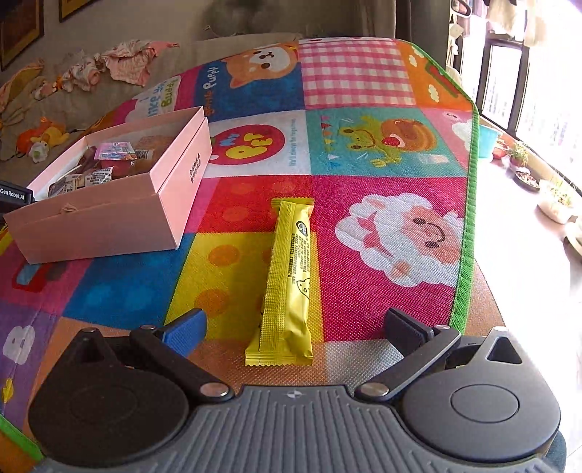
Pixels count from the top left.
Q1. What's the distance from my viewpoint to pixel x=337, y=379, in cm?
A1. 13 centimetres

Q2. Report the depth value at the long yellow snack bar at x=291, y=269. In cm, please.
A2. 17 centimetres

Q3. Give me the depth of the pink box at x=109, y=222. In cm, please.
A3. 17 centimetres

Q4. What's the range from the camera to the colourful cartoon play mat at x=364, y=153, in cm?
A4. 32 centimetres

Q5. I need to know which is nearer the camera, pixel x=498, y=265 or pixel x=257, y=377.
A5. pixel x=257, y=377

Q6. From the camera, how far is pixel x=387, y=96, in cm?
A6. 40 centimetres

